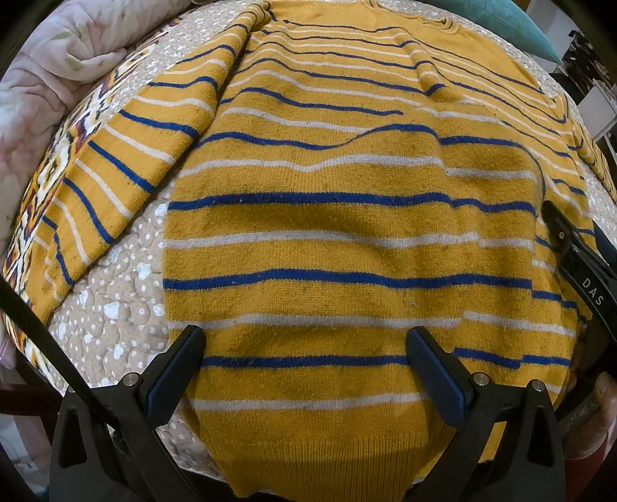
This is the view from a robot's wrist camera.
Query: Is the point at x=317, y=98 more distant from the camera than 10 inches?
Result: no
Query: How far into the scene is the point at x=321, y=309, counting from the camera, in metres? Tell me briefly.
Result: The camera sees the point at x=321, y=309 at a depth of 0.095 metres.
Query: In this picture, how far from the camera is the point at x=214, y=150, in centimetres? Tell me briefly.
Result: The camera is separated from the point at x=214, y=150 by 11.0 centimetres.
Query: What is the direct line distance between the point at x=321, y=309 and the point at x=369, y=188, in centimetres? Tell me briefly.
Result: As the crow flies, the point at x=321, y=309 to the point at x=369, y=188 is 5.7 centimetres.
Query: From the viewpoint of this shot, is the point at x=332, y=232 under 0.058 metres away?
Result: no
